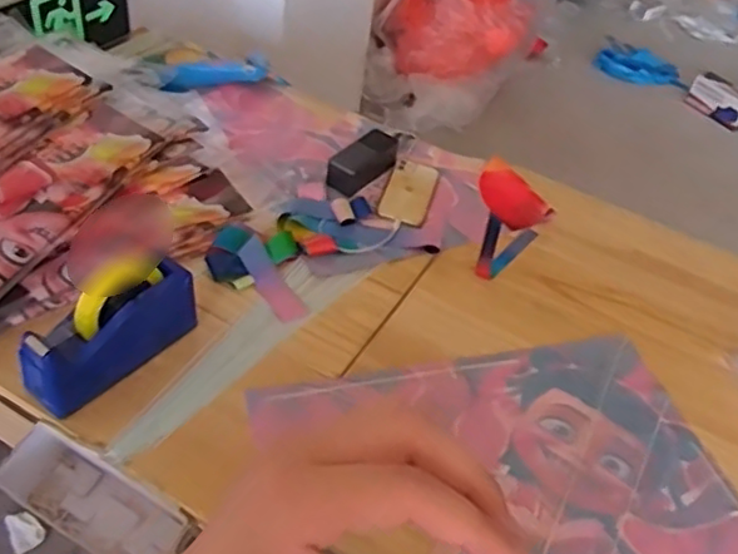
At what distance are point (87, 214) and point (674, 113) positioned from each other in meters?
2.051

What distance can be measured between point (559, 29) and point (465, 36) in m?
0.723

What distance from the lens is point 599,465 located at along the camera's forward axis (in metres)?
0.853

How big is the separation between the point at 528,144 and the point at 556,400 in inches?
58.59

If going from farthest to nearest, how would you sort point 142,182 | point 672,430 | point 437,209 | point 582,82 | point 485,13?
point 582,82 > point 485,13 > point 437,209 > point 142,182 > point 672,430

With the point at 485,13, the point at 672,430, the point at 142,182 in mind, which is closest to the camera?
the point at 672,430

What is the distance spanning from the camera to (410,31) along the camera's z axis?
220.3 centimetres

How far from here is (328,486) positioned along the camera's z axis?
0.242 meters

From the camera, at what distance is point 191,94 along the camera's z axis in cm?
121.0

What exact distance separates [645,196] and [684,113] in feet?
1.467

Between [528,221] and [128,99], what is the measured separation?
637mm

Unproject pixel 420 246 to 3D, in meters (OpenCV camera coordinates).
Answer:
(0.075, -0.045, 1.084)

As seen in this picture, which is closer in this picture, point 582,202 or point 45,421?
point 45,421

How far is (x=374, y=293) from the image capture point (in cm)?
100.5

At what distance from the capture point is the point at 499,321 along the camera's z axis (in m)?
1.001

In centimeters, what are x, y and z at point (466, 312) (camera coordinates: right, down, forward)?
(13.2, 4.8, 100.6)

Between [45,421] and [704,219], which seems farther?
[704,219]

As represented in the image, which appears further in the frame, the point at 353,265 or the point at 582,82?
the point at 582,82

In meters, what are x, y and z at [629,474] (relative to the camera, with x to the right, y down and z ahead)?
(0.295, 0.224, 0.849)

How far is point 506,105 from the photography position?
7.589ft

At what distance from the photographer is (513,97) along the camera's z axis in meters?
2.323

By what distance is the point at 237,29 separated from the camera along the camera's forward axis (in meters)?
1.547

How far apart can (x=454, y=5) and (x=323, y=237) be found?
1316mm
